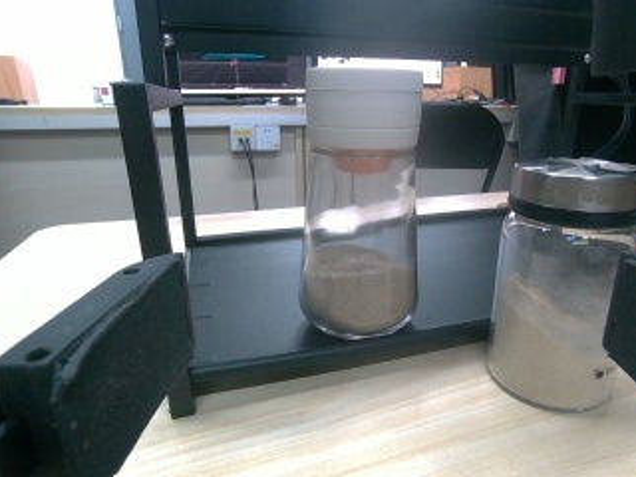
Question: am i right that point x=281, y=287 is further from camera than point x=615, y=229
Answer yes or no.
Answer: Yes

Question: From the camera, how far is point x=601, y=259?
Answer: 18.6 centimeters

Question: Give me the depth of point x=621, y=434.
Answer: 19.7 centimeters

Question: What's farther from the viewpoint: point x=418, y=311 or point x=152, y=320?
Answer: Point x=418, y=311

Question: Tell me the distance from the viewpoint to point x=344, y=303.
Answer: 25.0 centimeters

